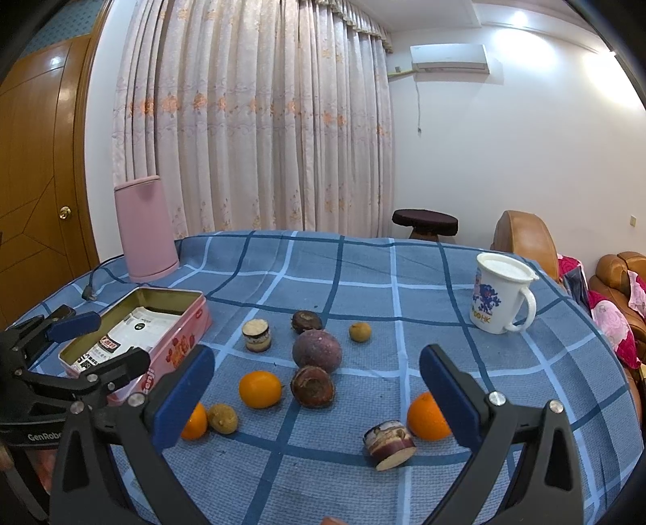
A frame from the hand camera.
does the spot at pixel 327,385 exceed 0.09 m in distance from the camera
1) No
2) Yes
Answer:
2)
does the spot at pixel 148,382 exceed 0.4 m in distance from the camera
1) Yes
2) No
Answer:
2)
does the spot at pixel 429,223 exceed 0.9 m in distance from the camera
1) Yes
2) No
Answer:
1)
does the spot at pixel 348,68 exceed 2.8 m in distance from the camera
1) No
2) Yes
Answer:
1)
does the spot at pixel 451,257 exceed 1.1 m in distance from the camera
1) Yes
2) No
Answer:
2)
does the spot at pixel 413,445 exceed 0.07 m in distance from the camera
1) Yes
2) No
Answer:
1)
